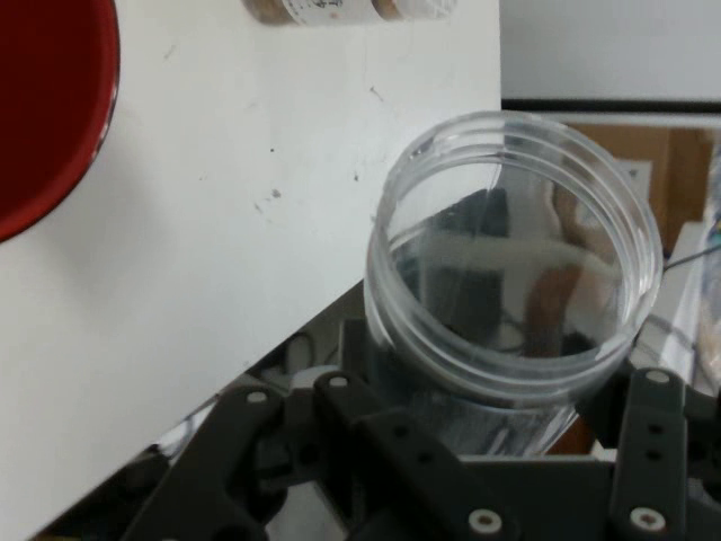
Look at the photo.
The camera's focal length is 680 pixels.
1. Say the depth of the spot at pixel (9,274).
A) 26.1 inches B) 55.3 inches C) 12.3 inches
C
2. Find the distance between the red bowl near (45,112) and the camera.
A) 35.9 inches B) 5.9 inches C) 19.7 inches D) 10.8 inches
D
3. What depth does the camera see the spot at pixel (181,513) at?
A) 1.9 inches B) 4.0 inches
B
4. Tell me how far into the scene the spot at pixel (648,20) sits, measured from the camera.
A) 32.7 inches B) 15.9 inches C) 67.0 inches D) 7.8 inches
A
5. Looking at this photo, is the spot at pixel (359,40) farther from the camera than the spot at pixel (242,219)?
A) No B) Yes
B
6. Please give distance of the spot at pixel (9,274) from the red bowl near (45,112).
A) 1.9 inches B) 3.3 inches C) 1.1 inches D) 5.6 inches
B
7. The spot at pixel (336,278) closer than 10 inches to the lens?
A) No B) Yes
A
